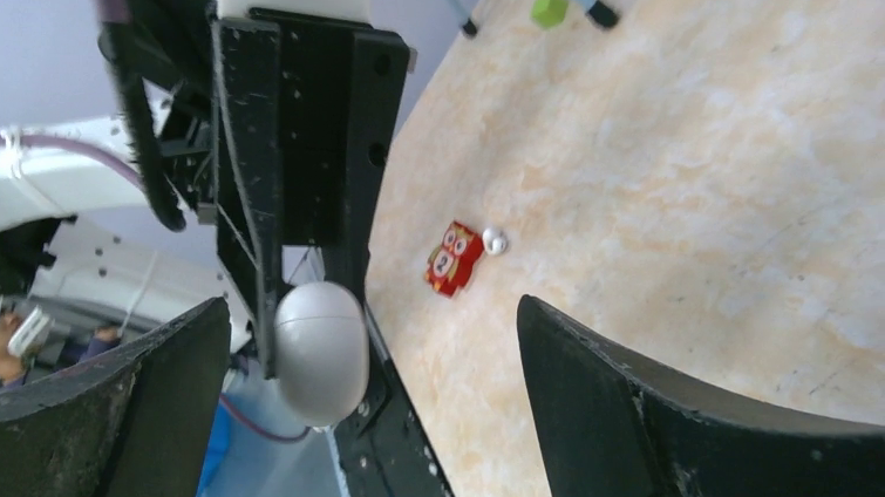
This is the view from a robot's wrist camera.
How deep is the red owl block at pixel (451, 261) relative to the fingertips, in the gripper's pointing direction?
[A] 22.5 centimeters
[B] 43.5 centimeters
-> A
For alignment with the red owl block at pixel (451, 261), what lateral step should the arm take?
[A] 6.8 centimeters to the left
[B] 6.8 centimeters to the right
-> B
